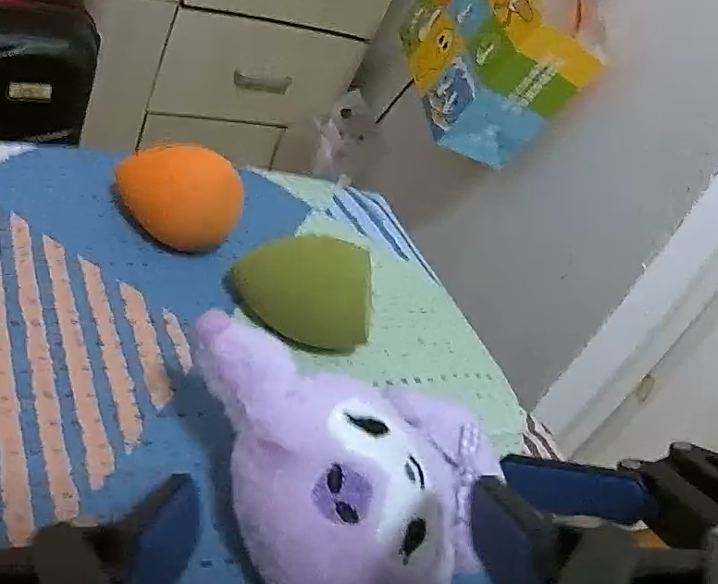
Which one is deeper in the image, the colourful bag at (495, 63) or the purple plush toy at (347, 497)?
That's the colourful bag.

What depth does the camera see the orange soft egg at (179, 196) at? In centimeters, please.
It's roughly 25.1 cm from the lens.

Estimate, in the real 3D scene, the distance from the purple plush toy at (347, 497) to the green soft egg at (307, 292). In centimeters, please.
Roughly 10.2 cm.

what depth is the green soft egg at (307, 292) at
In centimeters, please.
I'd estimate 24.2 cm.

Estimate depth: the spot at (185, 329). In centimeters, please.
Depth: 23.6 cm.

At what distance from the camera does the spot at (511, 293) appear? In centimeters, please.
Approximately 85.5 cm.

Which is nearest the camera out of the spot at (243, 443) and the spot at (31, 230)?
The spot at (243, 443) is closer.

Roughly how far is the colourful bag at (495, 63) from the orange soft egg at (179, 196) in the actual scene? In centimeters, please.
Just about 56.3 cm.

